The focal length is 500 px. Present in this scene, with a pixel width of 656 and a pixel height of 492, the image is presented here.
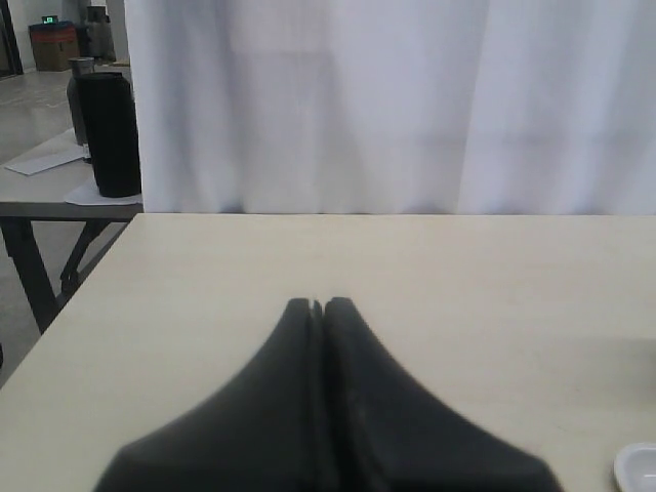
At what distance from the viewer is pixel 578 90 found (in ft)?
2.081

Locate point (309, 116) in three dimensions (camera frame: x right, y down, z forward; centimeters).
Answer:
(-2.2, -13.7, 64.8)

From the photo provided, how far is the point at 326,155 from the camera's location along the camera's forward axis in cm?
67.2

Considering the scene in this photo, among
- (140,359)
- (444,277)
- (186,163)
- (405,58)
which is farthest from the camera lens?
(186,163)

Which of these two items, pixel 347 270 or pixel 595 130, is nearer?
pixel 347 270

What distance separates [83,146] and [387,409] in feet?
3.482

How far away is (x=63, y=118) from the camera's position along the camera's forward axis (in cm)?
342.4

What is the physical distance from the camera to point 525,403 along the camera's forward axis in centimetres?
39.2

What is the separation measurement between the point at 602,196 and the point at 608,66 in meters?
0.179

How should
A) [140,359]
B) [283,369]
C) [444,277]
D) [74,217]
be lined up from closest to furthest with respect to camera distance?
1. [283,369]
2. [140,359]
3. [444,277]
4. [74,217]

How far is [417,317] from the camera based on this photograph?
0.492 m

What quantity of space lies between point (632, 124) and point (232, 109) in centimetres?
51.4

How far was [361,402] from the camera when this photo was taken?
73mm

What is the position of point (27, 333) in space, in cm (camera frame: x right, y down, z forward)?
(-90.3, 33.5, 154.3)

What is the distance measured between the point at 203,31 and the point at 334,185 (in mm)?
252

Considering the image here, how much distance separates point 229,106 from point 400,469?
2.053ft

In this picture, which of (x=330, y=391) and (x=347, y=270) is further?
(x=347, y=270)

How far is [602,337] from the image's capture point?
46.6cm

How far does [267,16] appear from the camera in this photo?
59.2 cm

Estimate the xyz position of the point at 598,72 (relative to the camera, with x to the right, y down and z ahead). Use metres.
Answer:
(0.333, -0.184, 0.624)

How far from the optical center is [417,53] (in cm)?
61.3

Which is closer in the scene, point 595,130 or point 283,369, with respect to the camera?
point 283,369

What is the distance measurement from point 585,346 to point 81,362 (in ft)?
1.438
